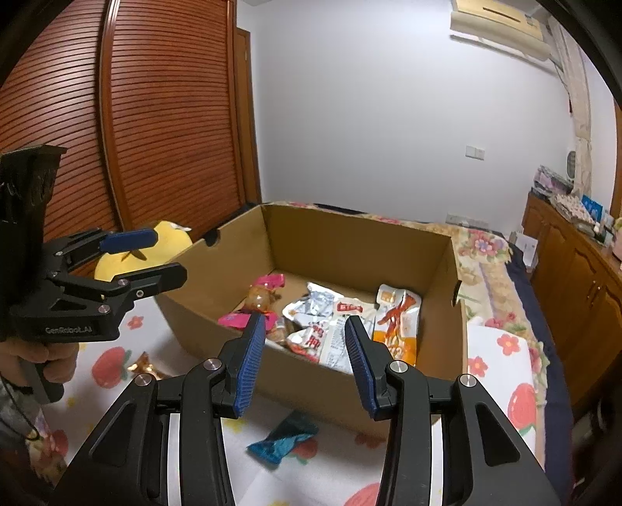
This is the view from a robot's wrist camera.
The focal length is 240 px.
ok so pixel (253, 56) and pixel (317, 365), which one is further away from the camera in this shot pixel (253, 56)
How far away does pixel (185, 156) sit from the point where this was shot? 85.2 centimeters
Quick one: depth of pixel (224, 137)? 103.8 centimeters
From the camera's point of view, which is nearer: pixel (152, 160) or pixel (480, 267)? pixel (152, 160)
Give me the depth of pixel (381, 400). 6.4 centimeters
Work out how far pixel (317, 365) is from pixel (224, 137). 118.9 centimeters
